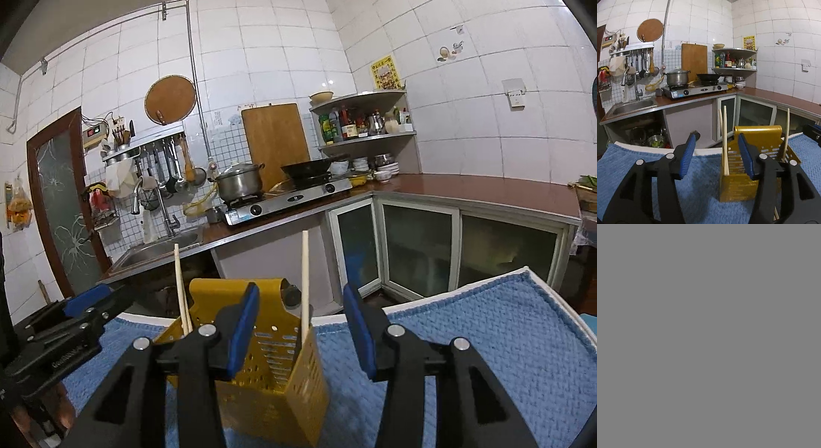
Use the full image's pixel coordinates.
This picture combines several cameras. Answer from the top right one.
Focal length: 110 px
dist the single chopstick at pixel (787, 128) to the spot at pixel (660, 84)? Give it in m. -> around 1.401m
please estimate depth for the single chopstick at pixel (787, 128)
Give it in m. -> around 0.183m
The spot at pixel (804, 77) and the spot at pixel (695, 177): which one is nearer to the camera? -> the spot at pixel (695, 177)
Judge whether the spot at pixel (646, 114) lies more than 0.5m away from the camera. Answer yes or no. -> yes
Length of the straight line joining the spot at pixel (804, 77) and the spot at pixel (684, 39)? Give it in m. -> around 1.756m
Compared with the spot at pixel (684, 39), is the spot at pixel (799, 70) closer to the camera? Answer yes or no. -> yes
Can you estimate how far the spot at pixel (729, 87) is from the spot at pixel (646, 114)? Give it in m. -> around 1.120m
